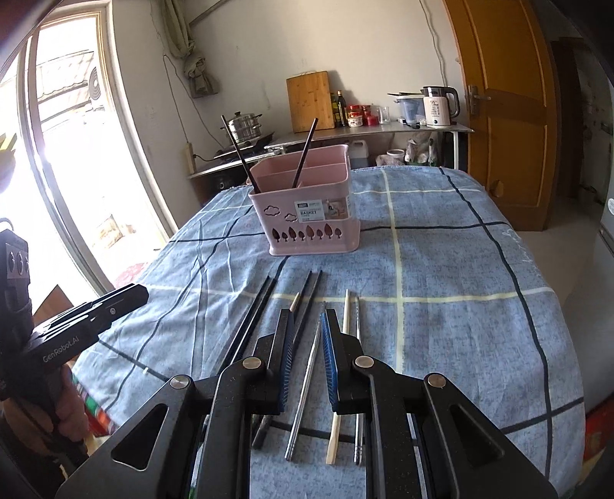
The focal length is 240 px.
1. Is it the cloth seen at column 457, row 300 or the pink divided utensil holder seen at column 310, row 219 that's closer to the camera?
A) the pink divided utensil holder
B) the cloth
B
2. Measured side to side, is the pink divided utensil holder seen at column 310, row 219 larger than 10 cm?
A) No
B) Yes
B
